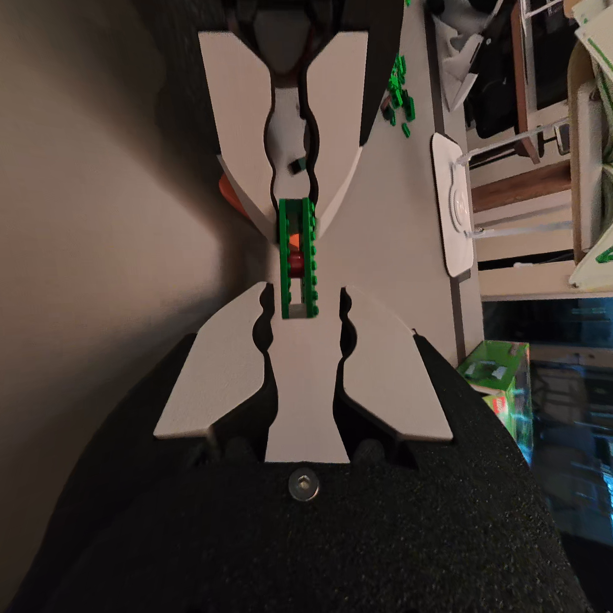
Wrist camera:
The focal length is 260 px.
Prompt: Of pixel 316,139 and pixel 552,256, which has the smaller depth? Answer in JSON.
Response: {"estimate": "pixel 316,139"}

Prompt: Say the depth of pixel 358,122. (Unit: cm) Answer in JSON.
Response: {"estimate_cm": 12.1}

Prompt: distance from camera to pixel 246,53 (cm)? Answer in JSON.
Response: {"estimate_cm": 10.2}

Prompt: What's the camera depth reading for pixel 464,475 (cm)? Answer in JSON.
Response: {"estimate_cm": 5.4}

